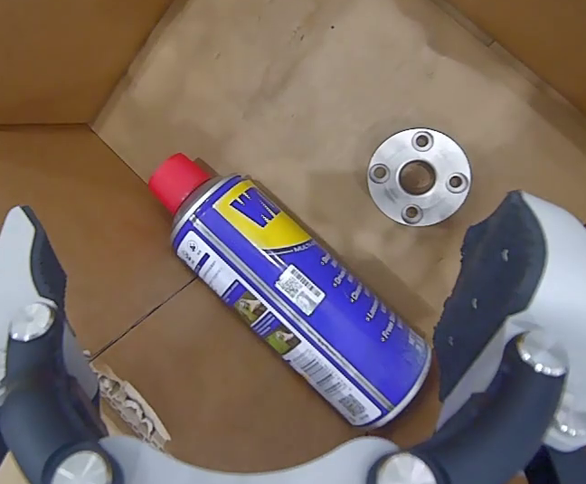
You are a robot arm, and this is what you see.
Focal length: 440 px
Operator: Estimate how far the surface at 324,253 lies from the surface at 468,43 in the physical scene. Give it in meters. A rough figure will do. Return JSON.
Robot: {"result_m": 0.15}
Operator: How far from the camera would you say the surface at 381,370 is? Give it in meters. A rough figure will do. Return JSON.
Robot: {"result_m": 0.24}
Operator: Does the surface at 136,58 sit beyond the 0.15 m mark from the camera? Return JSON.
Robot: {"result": true}
